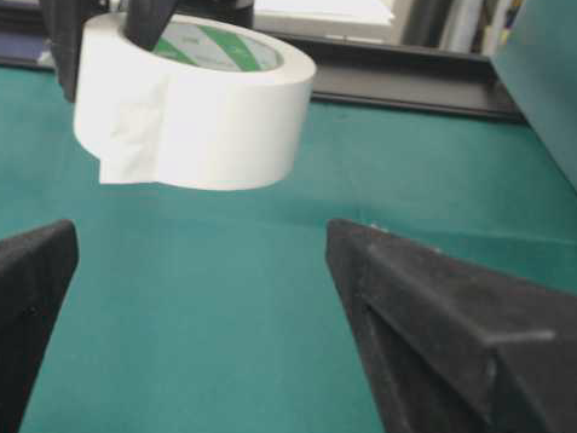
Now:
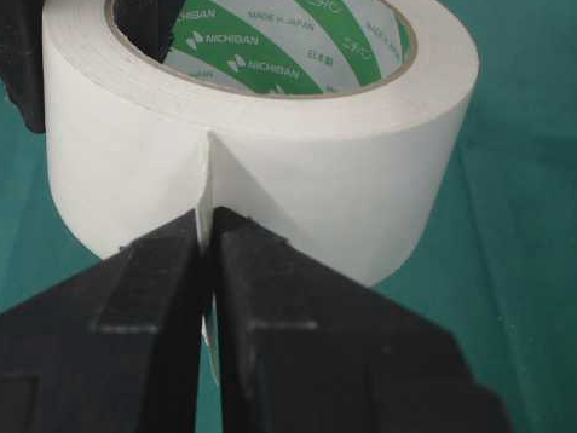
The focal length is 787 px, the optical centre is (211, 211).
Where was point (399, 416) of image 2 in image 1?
on the gripper
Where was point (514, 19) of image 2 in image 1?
[405, 159]
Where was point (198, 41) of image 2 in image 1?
hidden
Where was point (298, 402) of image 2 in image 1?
on the gripper
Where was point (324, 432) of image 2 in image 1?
on the gripper
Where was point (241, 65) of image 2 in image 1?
hidden
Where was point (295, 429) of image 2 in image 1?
on the gripper
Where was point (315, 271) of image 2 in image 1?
on the gripper
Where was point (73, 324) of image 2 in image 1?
on the gripper
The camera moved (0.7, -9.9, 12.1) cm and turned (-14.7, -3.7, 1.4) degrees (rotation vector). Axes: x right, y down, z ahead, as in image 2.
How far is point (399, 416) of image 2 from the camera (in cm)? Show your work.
Match in image 1: it moves with the camera, so can't triangulate
Depth by eye ≈ 7.7 cm
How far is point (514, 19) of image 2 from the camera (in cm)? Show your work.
Match in image 1: (405, 159)
Lens distortion: small
With the camera's turn undone = (405, 159) rotated by (14.7, 3.7, -1.4) degrees = (468, -61)
Disparity in y = -61 - 19 = -80 px
Pixels from centre = -61 - 211 = -272 px
Depth = (focal length * move down - pixels from centre * move ahead) / disparity = (787 * (-9.9) - (-272) * 12.1) / (-80) = (-7791.3 - (-3291.2)) / (-80) = -4500.1 / (-80) = 56.3 cm
